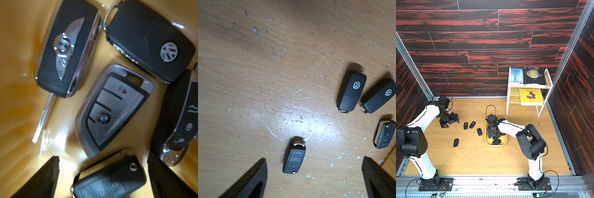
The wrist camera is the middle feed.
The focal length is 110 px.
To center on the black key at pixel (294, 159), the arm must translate left.
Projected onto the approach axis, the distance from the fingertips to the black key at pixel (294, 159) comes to 76 mm.
